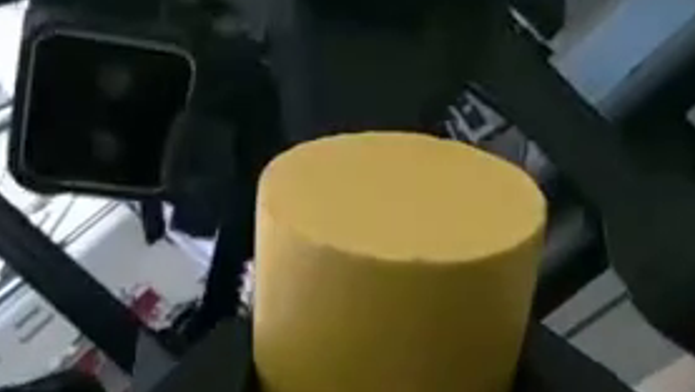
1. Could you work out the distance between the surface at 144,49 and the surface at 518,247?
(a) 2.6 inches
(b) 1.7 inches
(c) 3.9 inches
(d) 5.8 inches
(d)
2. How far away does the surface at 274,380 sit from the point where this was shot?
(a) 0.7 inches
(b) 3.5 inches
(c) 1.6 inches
(b)
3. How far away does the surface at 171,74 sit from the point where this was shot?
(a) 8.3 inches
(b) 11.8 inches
(a)
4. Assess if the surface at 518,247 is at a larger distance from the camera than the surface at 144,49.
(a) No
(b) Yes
(a)
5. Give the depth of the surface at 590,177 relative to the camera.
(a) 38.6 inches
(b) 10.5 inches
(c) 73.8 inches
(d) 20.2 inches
(d)
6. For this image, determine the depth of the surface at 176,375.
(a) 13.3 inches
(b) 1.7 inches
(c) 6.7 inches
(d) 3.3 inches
(d)
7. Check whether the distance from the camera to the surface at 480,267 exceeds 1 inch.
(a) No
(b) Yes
(b)
